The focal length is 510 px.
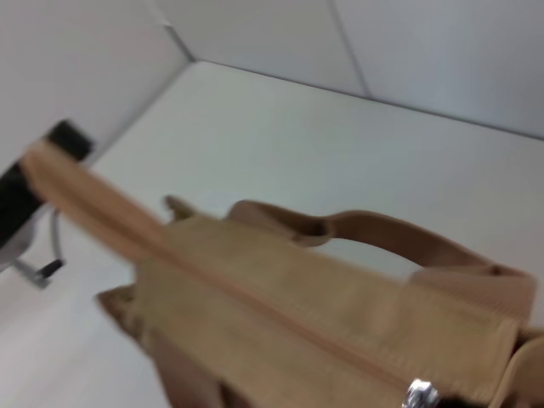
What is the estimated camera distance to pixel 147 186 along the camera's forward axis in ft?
2.42

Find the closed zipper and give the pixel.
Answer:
(279, 313)

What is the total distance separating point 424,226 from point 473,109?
0.14 metres

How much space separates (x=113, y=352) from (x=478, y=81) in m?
0.48

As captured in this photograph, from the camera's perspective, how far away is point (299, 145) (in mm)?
641

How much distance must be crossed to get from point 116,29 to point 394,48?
515 millimetres

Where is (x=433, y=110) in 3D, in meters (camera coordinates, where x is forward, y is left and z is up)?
(0.573, -0.172, 0.104)

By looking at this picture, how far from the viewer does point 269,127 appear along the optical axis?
68.7cm

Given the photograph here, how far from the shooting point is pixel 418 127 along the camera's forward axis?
574 millimetres

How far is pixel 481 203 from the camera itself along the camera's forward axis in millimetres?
485

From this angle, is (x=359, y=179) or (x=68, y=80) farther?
(x=68, y=80)

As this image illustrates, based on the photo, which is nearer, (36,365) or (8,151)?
(36,365)

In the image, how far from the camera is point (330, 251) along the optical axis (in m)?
0.53

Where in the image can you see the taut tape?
(85, 209)

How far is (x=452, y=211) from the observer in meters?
0.49

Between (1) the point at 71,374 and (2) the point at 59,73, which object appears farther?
(2) the point at 59,73

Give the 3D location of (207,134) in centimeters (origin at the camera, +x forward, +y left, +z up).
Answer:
(74.0, 10.2, 10.1)

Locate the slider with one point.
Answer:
(419,394)

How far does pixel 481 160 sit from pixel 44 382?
55.0 cm

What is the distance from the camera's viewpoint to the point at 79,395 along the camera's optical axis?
1.897ft
